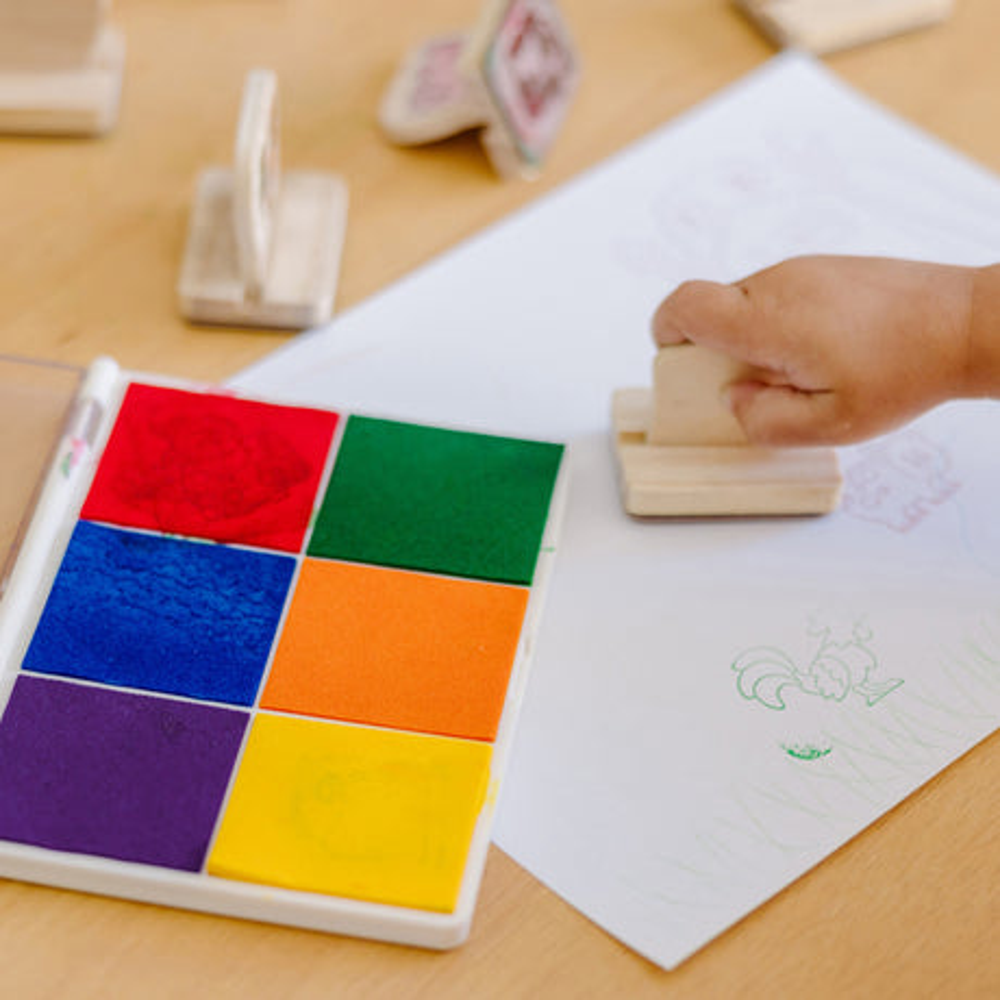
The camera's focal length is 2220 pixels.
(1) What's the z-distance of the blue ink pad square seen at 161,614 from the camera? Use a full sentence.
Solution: The camera sees the blue ink pad square seen at 161,614 at a depth of 58.7 centimetres.
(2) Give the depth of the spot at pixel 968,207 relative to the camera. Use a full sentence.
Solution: From where the picture was taken, the spot at pixel 968,207 is about 72.0 centimetres away.
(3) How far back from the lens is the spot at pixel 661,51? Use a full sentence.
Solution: Along the camera's viewing axis, the spot at pixel 661,51 is 76.2 centimetres out.
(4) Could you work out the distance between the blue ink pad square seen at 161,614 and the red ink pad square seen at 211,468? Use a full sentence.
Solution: The blue ink pad square seen at 161,614 and the red ink pad square seen at 211,468 are 5.1 centimetres apart.
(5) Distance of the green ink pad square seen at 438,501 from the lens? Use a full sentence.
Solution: The distance from the camera to the green ink pad square seen at 438,501 is 61.7 centimetres.
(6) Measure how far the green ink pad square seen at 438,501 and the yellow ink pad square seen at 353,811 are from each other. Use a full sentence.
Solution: The real-world distance between the green ink pad square seen at 438,501 and the yellow ink pad square seen at 353,811 is approximately 10.1 centimetres.
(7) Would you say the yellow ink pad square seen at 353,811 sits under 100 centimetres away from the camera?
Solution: yes
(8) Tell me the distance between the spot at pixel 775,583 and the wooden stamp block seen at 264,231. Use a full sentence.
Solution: The distance from the spot at pixel 775,583 to the wooden stamp block seen at 264,231 is 18.6 centimetres.
